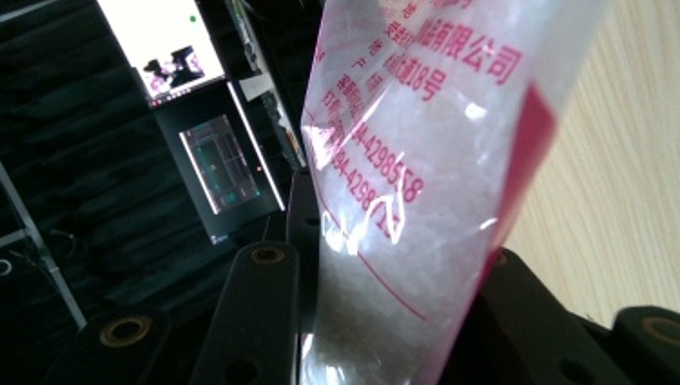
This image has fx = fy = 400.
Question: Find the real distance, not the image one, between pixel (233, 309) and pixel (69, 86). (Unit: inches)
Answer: About 98.4 inches.

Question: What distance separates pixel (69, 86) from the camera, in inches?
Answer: The camera is 80.3 inches from pixel (69, 86).

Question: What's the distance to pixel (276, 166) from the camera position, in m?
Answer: Maybe 1.727 metres.

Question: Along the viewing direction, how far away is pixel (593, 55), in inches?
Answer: It's about 9.6 inches away.

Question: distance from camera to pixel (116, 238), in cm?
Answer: That's 213.8 centimetres.

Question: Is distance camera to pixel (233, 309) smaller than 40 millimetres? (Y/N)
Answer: N

